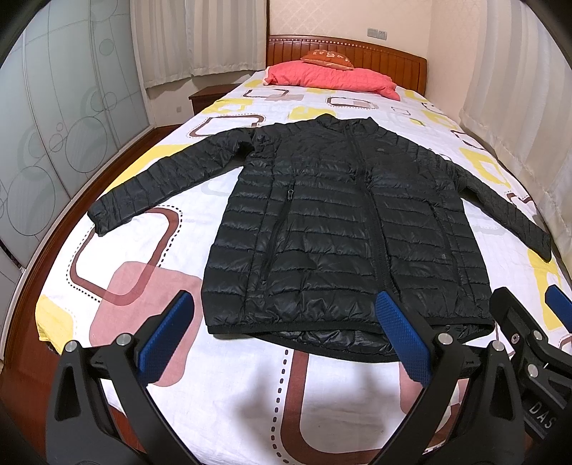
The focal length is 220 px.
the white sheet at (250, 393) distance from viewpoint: 187mm
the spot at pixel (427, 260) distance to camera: 295mm
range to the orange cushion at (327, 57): 1091mm
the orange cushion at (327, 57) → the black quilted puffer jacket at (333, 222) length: 1370mm
